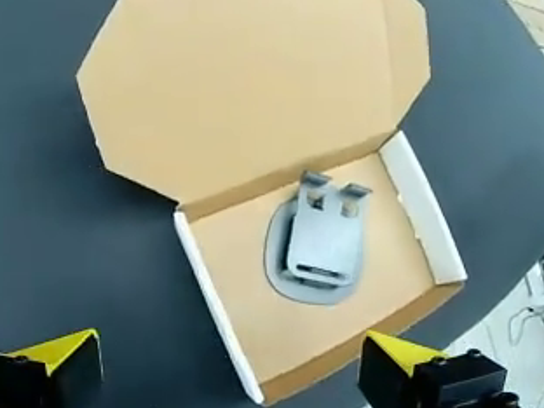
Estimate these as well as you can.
Does the stand @ (325, 246) have a width larger than 3 centimeters? Reply YES or NO.
YES

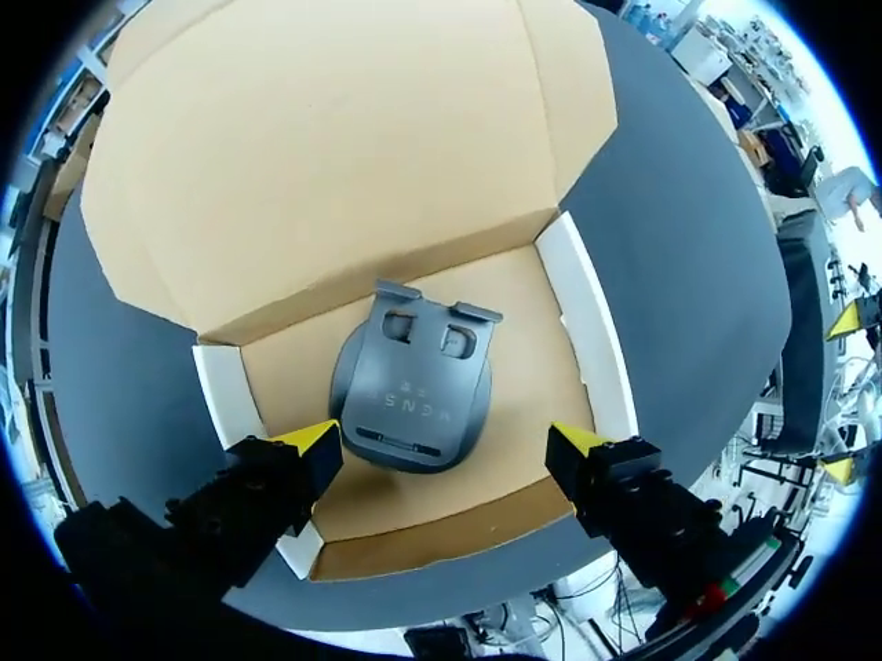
Does the dark grey metal phone stand @ (411, 390) have a width larger than 12 centimeters? Reply YES or NO.
NO

